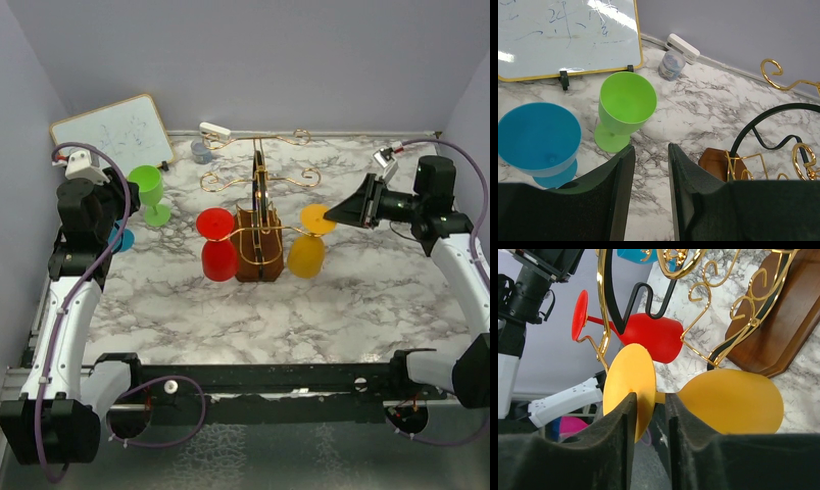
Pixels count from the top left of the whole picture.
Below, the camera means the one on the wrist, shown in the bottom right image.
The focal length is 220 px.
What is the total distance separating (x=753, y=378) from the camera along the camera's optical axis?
9.35 inches

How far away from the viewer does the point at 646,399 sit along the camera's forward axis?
0.457ft

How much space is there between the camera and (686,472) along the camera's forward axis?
5.7cm

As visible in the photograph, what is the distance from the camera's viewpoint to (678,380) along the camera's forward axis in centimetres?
55.8

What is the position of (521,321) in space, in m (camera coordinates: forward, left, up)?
(0.455, 0.288, 0.100)

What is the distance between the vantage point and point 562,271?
41.6 centimetres

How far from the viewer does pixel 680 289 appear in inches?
23.38

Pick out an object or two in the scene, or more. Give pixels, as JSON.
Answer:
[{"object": "orange glass", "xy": [733, 401]}]

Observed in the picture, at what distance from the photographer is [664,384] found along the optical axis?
612mm

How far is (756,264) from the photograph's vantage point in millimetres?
393

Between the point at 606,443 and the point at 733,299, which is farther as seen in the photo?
the point at 733,299

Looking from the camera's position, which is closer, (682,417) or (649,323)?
(682,417)

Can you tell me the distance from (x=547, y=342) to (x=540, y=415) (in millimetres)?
328

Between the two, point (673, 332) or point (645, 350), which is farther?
point (673, 332)

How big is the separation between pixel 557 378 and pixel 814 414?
86.7cm

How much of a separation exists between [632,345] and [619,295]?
70.7 cm

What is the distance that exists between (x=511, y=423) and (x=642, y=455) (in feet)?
1.19

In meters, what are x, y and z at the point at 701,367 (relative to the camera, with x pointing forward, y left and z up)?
(0.492, -0.094, 0.005)
